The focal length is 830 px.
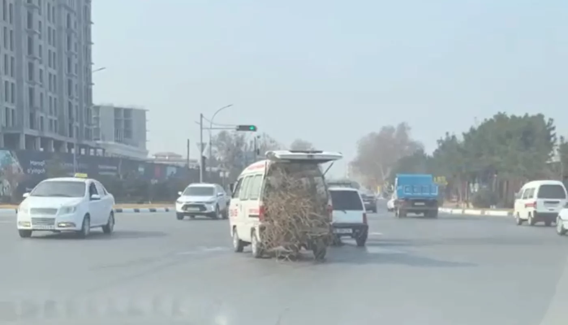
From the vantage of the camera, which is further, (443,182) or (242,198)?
(443,182)

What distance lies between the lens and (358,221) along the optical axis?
75.9 feet

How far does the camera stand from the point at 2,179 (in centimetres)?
6550

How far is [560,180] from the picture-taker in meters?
57.7

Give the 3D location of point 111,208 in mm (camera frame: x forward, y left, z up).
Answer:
(27938, 5785, -1530)

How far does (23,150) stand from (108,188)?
778 cm

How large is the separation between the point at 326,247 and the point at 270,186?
1.86 m

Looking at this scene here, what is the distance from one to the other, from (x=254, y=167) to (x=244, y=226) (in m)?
1.41

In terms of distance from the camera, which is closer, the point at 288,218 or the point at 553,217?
the point at 288,218

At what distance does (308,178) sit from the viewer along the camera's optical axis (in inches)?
729

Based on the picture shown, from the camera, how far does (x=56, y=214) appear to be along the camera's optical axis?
23.8m

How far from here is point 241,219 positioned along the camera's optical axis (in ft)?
64.3

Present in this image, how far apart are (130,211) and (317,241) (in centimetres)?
3886

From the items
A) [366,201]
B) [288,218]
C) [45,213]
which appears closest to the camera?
[288,218]

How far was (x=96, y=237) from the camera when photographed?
26.1 m

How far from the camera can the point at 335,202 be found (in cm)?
2319

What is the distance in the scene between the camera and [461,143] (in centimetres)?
7912

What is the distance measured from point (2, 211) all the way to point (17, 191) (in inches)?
612

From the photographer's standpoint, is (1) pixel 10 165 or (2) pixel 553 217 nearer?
(2) pixel 553 217

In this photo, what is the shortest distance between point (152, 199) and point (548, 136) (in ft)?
113

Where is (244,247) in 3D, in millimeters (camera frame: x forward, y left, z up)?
(20906, 1002, -2121)

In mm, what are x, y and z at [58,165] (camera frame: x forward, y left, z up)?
(67812, 18366, -215)

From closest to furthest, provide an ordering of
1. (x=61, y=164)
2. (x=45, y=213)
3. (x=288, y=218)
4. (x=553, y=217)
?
1. (x=288, y=218)
2. (x=45, y=213)
3. (x=553, y=217)
4. (x=61, y=164)
